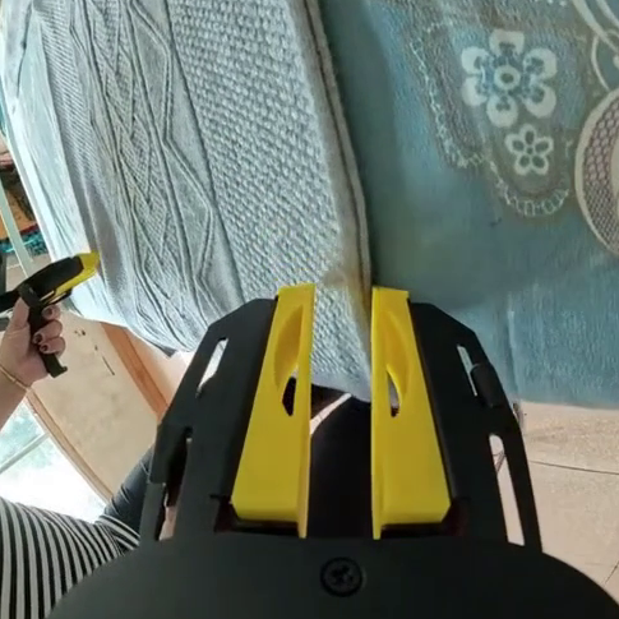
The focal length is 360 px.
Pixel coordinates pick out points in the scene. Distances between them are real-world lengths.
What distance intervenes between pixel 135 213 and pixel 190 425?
11.76 inches

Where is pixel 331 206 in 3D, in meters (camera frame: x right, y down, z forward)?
(0.010, -0.049, 0.165)

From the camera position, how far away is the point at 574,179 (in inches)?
3.79

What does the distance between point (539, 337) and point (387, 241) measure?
0.262 ft

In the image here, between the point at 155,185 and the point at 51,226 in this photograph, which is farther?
the point at 51,226

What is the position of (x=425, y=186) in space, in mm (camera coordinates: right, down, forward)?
(47, -50, 137)

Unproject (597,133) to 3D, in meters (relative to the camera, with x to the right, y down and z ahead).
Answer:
(0.093, -0.057, 0.084)

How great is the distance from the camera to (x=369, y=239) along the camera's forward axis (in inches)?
6.59

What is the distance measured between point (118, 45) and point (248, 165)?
0.182 meters

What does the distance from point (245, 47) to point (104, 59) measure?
196mm

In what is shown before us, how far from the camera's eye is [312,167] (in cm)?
16.2

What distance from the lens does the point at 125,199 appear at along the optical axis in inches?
12.53

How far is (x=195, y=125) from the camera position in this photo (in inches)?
7.96

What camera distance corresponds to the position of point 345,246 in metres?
0.170

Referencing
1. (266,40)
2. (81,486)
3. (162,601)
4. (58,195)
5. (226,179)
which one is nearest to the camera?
(162,601)

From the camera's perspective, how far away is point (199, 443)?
7.2 centimetres

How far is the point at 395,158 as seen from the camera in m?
0.140

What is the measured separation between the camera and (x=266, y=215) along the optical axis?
0.197m

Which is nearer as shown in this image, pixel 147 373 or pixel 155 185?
pixel 155 185

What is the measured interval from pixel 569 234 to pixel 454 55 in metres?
0.077

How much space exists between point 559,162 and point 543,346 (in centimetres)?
7.5

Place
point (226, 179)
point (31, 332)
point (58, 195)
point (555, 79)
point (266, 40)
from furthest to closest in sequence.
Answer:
point (58, 195) > point (31, 332) > point (226, 179) > point (266, 40) > point (555, 79)

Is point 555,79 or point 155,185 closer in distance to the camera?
point 555,79
